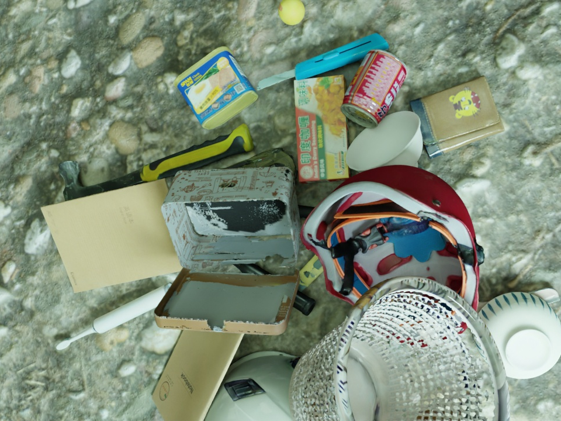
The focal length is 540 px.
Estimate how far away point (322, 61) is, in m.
0.788
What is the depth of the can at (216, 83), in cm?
82.3
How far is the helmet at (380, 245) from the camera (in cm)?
69.5
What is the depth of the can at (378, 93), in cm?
76.7
